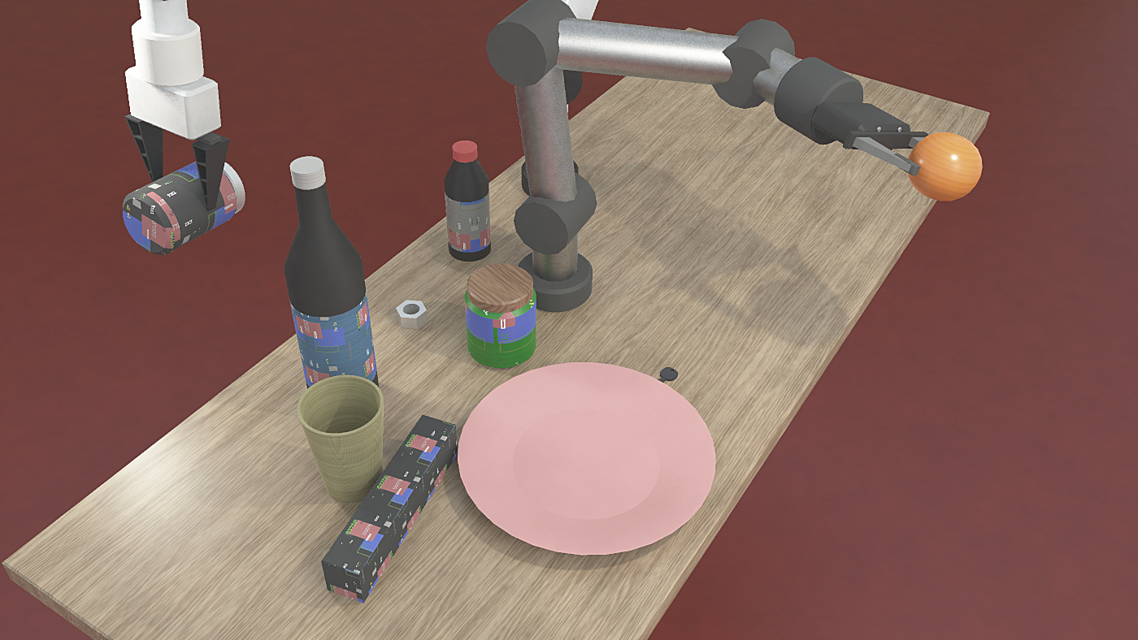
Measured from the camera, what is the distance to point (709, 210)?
1.449 m

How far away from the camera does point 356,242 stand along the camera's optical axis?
2446mm

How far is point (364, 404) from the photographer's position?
1039 millimetres

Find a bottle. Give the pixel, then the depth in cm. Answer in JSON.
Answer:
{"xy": [467, 205], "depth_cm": 129.3}

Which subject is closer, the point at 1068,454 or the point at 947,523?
the point at 947,523

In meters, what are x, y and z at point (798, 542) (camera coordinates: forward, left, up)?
(1.813, -0.397, -0.385)

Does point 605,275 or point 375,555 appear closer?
point 375,555

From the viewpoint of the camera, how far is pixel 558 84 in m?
1.118

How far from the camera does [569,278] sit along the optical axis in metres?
1.271

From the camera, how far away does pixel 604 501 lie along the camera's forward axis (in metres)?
1.049

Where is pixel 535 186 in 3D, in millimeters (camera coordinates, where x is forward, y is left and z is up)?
(1188, 38, 151)

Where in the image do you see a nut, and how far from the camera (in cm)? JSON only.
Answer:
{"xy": [411, 314], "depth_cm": 124.2}

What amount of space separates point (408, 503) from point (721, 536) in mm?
942

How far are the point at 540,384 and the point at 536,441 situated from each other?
0.075 metres

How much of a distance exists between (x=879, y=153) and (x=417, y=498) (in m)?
0.547

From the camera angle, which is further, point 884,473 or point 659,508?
point 884,473

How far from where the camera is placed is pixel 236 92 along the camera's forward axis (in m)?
2.976

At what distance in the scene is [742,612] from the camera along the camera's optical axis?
170.4 cm

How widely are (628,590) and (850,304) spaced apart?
0.515 metres
